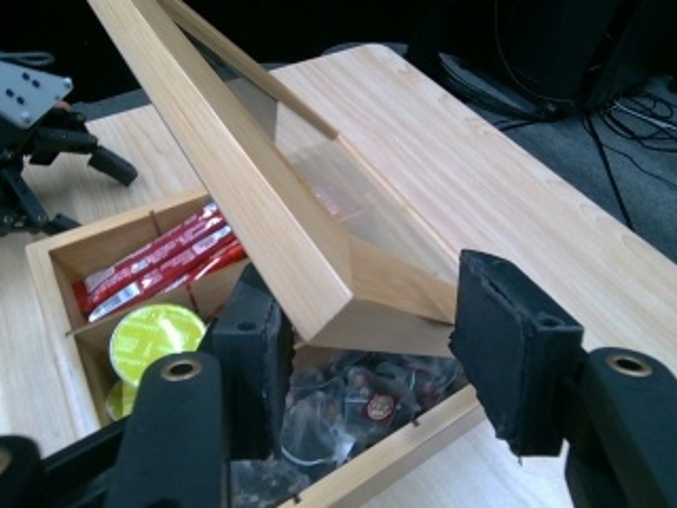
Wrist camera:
(1) Distance of pixel (510, 413) from the lens in centimeters? Digits only.
Solution: 7.7
(2) Tell me if pixel (532, 89) is nearer to the camera than 200 centimetres.
Solution: Yes
(3) Estimate how far from the lens pixel (426, 147) is. (Unit: centimeters) Digits only.
Solution: 49.4
(4) Can you tell how far pixel (17, 189) is from the camera in centimeters? Digits only.
Solution: 33.8
(5) Tell me: pixel (555, 119) or pixel (242, 379), which is nearer the camera?
Solution: pixel (242, 379)
(6) Tell me the distance from the viewpoint to pixel (428, 64). (Unit: centimeters) Digits only.
Solution: 161.6
(7) If I drew a straight line from pixel (428, 64) to pixel (17, 189), how long would it be in centimeters? Digits only.
Solution: 152.4
